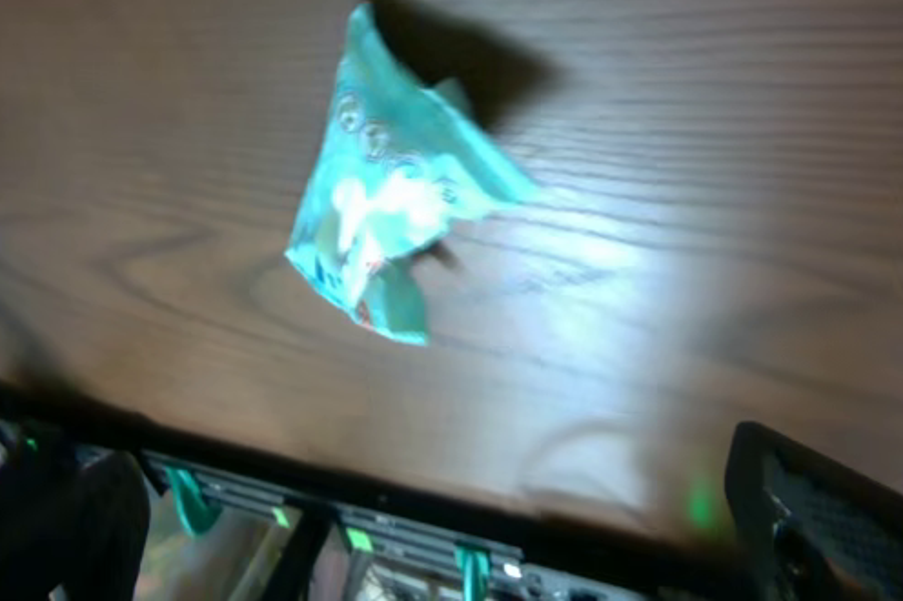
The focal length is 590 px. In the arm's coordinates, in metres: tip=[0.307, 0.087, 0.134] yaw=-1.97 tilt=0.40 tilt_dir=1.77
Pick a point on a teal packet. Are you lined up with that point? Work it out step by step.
Teal packet: at (414, 173)
Going straight down, the gripper lands at: (560, 129)
Error right in the image: about -0.040 m
Error up in the image: about -0.004 m
Image right, in the arm's axes = (cos(yaw), sin(yaw)) = (cos(-1.97), sin(-1.97)) = (-0.389, -0.921)
Image up, in the arm's axes = (-sin(yaw), cos(yaw)) = (0.921, -0.389)
Move = error right * image right + error up * image up = -0.040 * (-0.389, -0.921) + (-0.004) * (0.921, -0.389) = (0.012, 0.038) m
New position = tip + move = (0.307, 0.087) + (0.012, 0.038) = (0.319, 0.125) m
Length of the move = sqrt(0.012^2 + 0.038^2) = 0.040 m
Lined up (within 0.02 m)? 0.040 >= 0.02, so no
